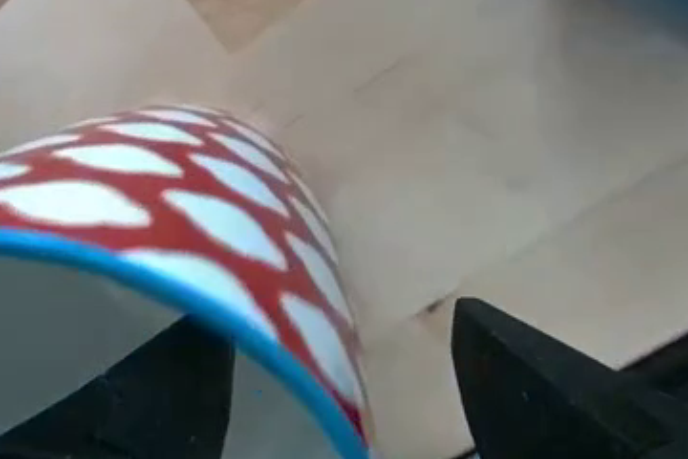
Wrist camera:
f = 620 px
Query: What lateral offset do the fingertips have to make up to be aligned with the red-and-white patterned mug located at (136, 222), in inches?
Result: 1.1 inches to the left
